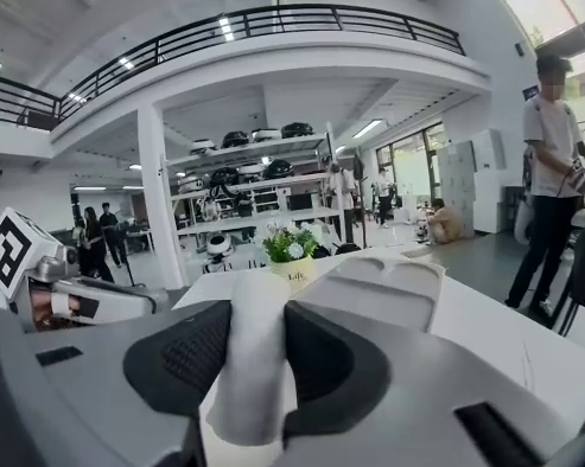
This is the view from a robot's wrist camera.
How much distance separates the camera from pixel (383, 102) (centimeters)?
roughly 284 cm

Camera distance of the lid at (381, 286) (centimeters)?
roughly 27 cm

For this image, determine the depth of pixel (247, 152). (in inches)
roughly 72 in

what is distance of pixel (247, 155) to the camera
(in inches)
roughly 79 in

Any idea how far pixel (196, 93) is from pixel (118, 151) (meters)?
roughly 2.90 m

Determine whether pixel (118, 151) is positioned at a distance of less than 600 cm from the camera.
yes

